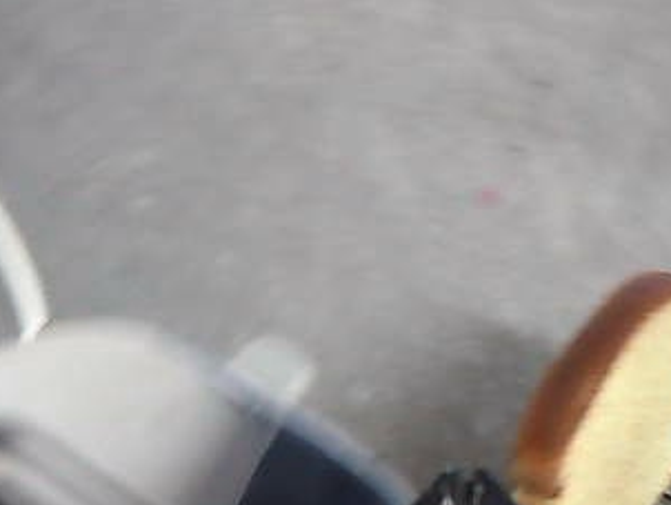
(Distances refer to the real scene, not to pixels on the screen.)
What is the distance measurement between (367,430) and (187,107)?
221 millimetres

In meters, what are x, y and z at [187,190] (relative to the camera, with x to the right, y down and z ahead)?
(-0.076, -0.032, 0.545)

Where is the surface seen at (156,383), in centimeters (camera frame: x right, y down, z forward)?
(-4.7, 3.5, 27.5)

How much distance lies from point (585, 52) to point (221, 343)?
0.916 ft

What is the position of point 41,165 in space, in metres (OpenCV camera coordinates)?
(-0.152, -0.045, 0.557)

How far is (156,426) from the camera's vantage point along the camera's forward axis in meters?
0.267

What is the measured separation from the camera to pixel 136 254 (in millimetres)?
522

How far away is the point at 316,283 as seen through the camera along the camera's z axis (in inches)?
20.02

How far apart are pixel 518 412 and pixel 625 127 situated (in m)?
0.191

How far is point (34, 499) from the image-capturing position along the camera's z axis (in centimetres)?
25.9

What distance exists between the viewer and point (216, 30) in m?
0.612

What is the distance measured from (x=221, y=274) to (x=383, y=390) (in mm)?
104

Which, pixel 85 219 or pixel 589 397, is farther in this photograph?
pixel 85 219

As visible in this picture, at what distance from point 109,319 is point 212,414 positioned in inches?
9.62

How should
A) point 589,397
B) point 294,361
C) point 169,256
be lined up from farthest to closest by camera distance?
point 169,256, point 294,361, point 589,397

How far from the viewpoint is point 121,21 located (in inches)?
24.35

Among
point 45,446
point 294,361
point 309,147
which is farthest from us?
point 309,147

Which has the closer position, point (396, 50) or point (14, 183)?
point (14, 183)

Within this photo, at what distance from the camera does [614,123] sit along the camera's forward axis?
0.561 metres

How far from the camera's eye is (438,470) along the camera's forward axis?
0.447 metres

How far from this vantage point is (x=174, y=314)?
50.1 centimetres

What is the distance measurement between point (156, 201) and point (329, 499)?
314 millimetres

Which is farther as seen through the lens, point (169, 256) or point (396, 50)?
point (396, 50)
